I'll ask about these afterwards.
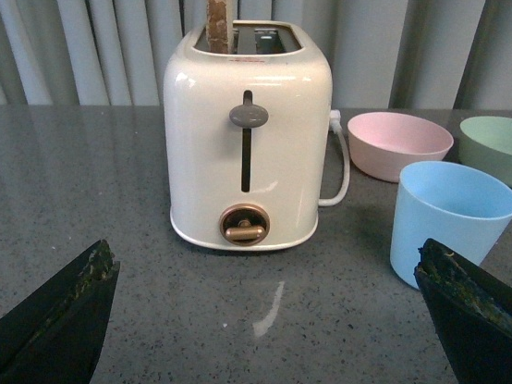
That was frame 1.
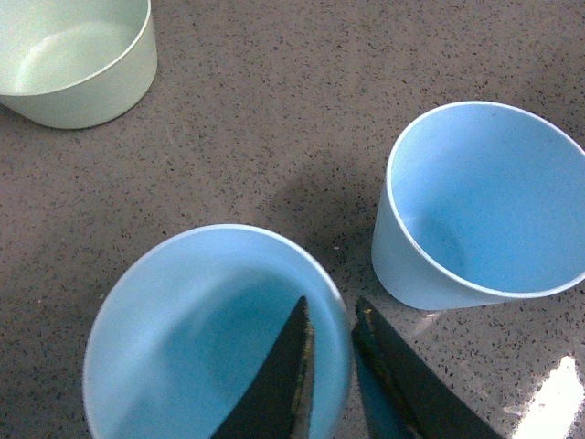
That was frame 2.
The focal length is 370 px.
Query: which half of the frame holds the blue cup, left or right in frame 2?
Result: left
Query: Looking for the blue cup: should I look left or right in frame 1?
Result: right
